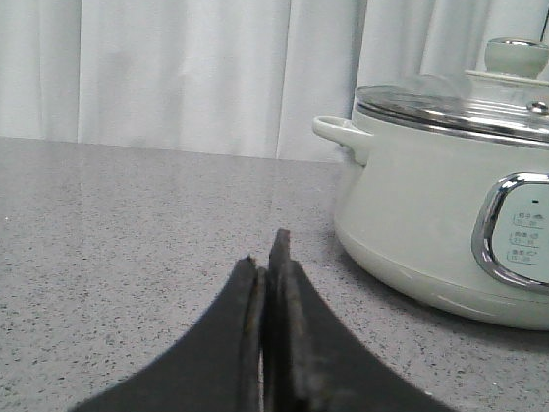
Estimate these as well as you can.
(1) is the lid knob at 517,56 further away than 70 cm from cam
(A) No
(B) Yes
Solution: (A)
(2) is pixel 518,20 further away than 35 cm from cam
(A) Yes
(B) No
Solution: (A)
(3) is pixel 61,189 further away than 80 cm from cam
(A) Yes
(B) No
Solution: (B)
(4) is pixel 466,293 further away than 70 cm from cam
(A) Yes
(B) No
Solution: (B)
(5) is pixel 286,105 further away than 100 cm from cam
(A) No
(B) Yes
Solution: (A)
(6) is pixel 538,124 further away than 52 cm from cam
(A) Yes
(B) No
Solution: (B)
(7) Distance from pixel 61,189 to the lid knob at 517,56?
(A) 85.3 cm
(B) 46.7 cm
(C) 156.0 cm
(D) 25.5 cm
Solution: (B)
